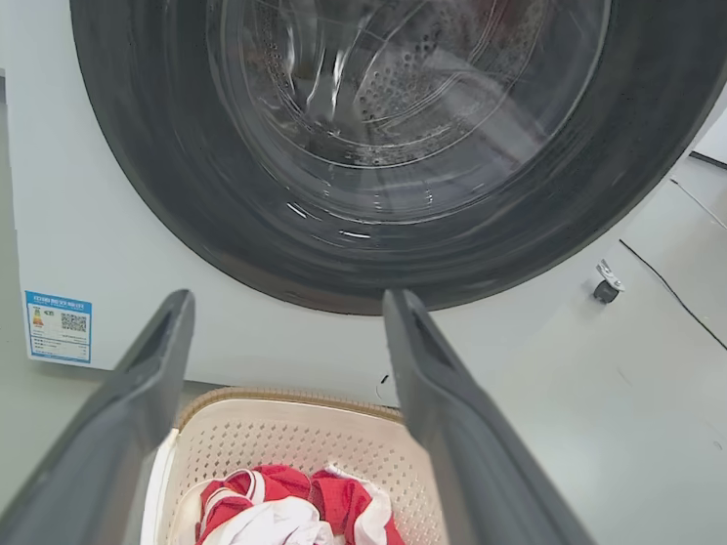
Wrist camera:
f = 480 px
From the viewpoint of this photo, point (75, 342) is 0.52 meters away.
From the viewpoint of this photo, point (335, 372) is 0.60 meters away.
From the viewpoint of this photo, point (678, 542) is 0.78 meters away.
